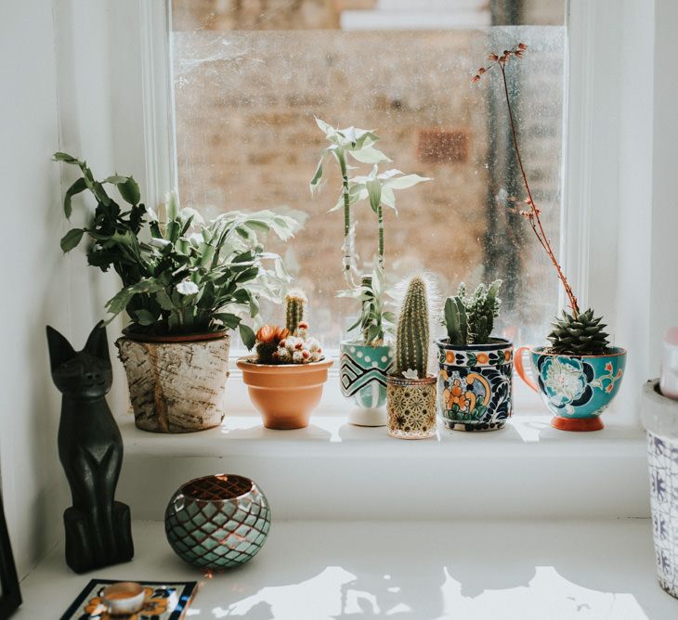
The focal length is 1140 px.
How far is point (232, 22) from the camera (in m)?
1.451
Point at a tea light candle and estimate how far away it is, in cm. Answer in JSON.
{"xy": [123, 598], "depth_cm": 107.1}
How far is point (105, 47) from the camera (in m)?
1.424
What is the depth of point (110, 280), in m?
1.436
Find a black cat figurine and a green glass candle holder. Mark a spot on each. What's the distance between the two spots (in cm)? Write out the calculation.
Black cat figurine: at (90, 455), depth ≈ 119.7 cm
Green glass candle holder: at (217, 521), depth ≈ 116.4 cm
Difference across the image ≈ 15.2 cm
Depth difference = 119.7 − 116.4 = 3.3 cm
Straight-line distance = √(difference across the image² + depth difference²) = √(15.2² + 3.3²) = 15.6 cm
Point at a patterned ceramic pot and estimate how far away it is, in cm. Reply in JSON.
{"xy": [574, 384], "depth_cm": 131.2}
